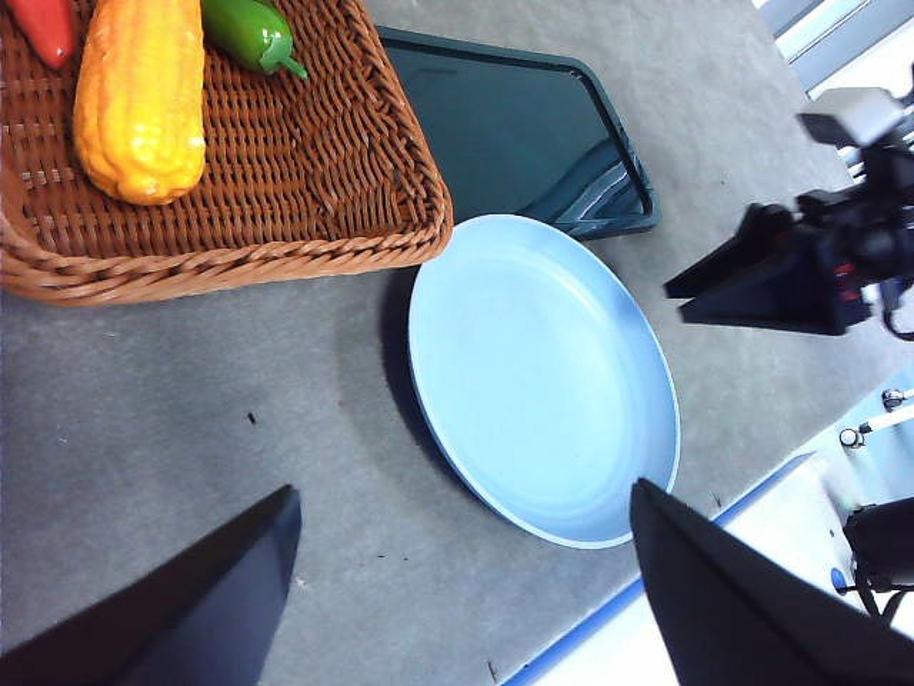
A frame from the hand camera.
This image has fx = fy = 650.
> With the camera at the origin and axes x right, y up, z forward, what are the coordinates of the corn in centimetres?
(-12.6, 9.8, 25.2)
